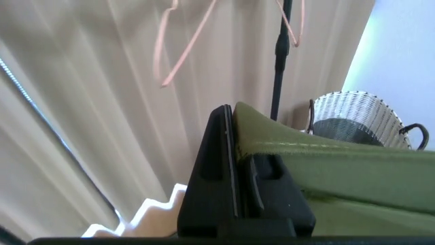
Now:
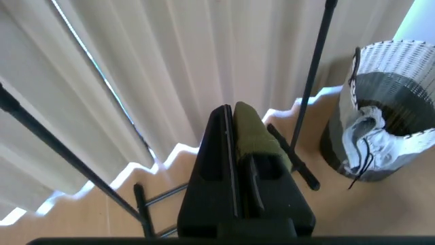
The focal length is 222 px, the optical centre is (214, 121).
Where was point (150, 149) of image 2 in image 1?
[115, 209]
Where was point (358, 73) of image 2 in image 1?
[316, 121]
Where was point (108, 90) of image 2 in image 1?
[65, 150]
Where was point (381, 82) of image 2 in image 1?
[338, 126]
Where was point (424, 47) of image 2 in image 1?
[367, 97]
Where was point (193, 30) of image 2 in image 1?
[156, 89]
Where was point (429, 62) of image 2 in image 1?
[373, 110]
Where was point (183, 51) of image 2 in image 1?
[147, 108]
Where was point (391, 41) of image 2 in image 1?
[339, 92]
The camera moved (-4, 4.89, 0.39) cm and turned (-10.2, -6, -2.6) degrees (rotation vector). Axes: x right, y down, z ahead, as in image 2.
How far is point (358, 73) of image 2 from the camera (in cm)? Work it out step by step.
In image 1: (316, 121)
Lens distortion: small
Corrected for the turn = (316, 121) rotated by (10.2, 6, 2.6) degrees = (348, 85)
Parallax in y = 85 - 73 = 12 px
Pixels from centre = 85 - 121 = -36 px
Depth = (focal length * move down - pixels from centre * move ahead) / parallax = (222 * 4.89 - (-36) * 0.39) / 12 = (1085.58 - (-14.04)) / 12 = 1099.62 / 12 = 91.6 cm
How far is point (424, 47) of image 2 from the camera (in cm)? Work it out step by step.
In image 1: (367, 97)
Lens distortion: small
Corrected for the turn = (367, 97) rotated by (10.2, 6, 2.6) degrees = (413, 60)
Parallax in y = 60 - 47 = 13 px
Pixels from centre = 60 - 121 = -61 px
Depth = (focal length * move down - pixels from centre * move ahead) / parallax = (222 * 4.89 - (-61) * 0.39) / 13 = (1085.58 - (-23.79)) / 13 = 1109.37 / 13 = 85.3 cm
